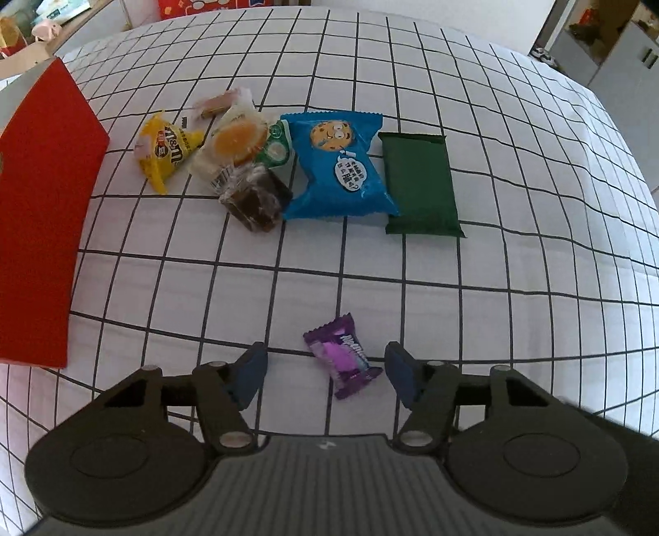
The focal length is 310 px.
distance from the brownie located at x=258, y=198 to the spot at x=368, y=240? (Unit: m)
0.071 metres
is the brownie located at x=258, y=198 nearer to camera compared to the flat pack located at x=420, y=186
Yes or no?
yes
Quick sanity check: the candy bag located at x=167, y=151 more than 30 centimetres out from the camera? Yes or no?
no
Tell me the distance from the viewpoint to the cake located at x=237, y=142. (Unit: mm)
171 millimetres
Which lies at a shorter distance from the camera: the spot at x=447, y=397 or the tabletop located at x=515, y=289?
the spot at x=447, y=397
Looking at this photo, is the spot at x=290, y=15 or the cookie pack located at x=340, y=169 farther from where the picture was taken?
the spot at x=290, y=15
